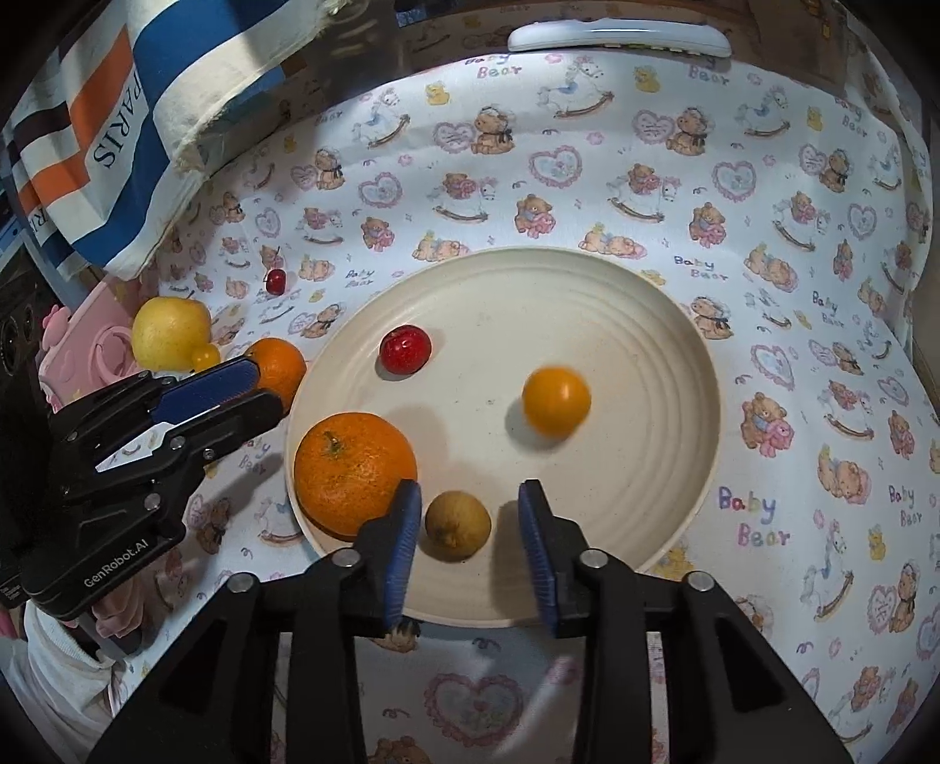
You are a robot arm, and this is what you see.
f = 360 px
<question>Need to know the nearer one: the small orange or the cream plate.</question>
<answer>The small orange</answer>
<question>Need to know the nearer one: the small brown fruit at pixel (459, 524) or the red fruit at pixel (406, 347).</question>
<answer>The small brown fruit</answer>
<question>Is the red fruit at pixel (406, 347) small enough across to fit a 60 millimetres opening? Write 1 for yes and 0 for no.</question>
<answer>1</answer>
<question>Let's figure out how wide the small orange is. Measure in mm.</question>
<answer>27 millimetres</answer>
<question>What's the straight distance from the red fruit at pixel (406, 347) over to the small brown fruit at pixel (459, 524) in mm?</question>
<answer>97 millimetres</answer>
